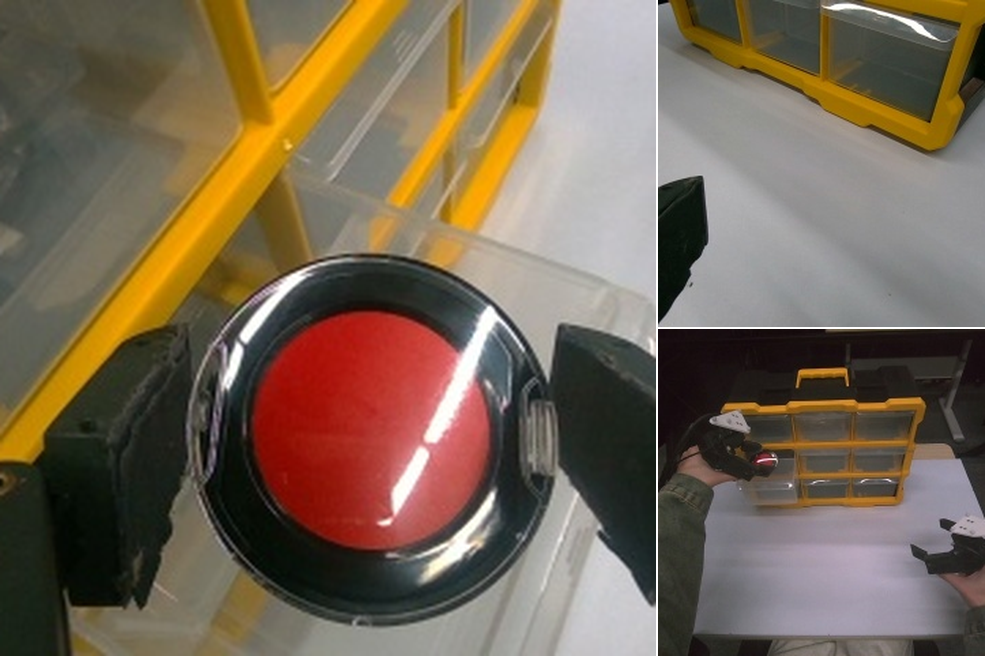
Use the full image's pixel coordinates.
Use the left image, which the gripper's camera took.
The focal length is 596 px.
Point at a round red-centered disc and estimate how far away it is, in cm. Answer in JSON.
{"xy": [371, 432], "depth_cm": 8.1}
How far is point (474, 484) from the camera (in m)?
0.081
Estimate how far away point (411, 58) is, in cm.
19.4
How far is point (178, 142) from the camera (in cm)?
13.5
